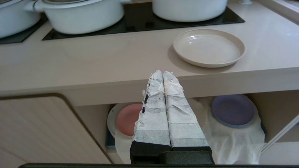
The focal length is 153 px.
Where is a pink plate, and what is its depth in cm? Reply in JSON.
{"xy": [128, 119], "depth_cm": 81.2}
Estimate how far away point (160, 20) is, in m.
0.65
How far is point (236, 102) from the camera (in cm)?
80.7
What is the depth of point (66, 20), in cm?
56.3
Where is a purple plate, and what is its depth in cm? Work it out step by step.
Location: (232, 109)
Endpoints: (210, 111), (257, 111)
Apparent span = 257 - 210 = 47 px
Physical span ≈ 23.2 cm
Depth = focal length × physical span / apparent span = 153 × 23.2 / 47 = 75.5 cm
